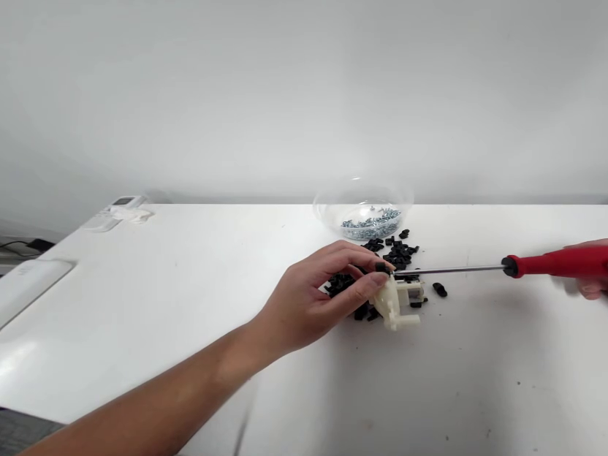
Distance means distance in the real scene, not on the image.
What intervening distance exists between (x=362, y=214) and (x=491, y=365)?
0.288 m

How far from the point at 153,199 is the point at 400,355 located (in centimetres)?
74.9

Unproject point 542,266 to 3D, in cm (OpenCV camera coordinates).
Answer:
(19.1, 4.1, 14.1)

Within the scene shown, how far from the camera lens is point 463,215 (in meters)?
0.291

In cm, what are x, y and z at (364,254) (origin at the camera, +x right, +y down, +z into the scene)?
(5.5, 3.2, 20.3)

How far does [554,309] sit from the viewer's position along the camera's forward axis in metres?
0.171

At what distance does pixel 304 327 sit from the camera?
187mm

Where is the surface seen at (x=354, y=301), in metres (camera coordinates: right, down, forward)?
(0.040, 0.080, 0.180)

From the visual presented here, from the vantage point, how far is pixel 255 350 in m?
0.199

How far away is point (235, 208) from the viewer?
48.7 cm

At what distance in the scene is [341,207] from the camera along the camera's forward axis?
1.283 feet

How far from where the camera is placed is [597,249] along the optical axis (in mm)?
132

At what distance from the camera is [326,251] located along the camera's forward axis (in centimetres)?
21.9

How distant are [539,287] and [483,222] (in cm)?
12.7

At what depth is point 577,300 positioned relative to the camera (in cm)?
16.7
